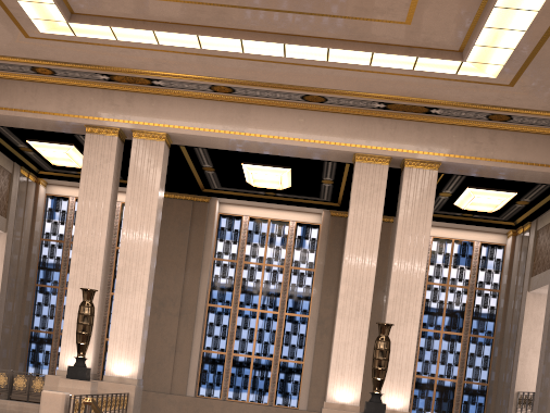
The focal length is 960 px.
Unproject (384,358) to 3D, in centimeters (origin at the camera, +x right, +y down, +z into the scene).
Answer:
(214, 294, 1862)

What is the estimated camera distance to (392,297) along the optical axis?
20.2 m

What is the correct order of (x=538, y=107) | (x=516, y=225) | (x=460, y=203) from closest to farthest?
(x=538, y=107)
(x=460, y=203)
(x=516, y=225)

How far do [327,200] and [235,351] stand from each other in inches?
197

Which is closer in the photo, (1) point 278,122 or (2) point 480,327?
(1) point 278,122

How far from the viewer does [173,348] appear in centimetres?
2681

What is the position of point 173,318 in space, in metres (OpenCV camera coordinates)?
(-2.87, 3.14, 26.96)

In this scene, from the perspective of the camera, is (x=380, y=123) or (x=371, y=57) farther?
(x=380, y=123)

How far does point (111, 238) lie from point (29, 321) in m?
7.79

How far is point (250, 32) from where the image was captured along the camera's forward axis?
58.2 ft

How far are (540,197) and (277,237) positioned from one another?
7.74 metres

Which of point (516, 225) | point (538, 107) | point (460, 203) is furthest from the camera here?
point (516, 225)

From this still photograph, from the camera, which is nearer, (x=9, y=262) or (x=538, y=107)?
(x=538, y=107)

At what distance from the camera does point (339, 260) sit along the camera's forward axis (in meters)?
27.2

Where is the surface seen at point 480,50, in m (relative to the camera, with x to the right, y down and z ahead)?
(3.44, -2.54, 17.00)

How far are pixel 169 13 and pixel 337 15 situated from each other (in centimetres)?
294

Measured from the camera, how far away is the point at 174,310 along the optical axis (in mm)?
27008

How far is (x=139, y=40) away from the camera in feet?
60.5

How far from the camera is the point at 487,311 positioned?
27.4 metres

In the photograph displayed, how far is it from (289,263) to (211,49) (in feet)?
34.4

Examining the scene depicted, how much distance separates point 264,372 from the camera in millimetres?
27265

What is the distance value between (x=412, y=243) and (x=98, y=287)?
6.72m

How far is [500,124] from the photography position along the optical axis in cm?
2061
